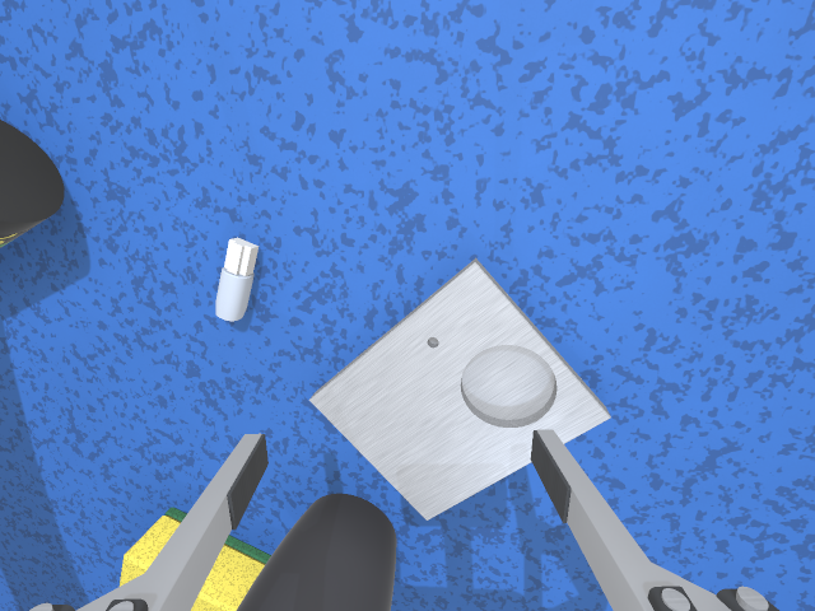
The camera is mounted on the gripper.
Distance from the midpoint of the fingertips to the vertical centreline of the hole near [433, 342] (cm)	2
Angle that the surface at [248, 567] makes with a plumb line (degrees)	1
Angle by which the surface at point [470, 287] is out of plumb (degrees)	90
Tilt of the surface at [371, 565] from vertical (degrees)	5
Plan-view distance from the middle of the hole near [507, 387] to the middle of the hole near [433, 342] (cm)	4
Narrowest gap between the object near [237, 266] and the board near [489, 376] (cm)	6
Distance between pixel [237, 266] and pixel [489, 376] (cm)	13
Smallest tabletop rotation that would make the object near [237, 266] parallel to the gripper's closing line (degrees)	70
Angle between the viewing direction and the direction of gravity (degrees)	21
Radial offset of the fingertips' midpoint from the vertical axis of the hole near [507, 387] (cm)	4
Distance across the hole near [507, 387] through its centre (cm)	4
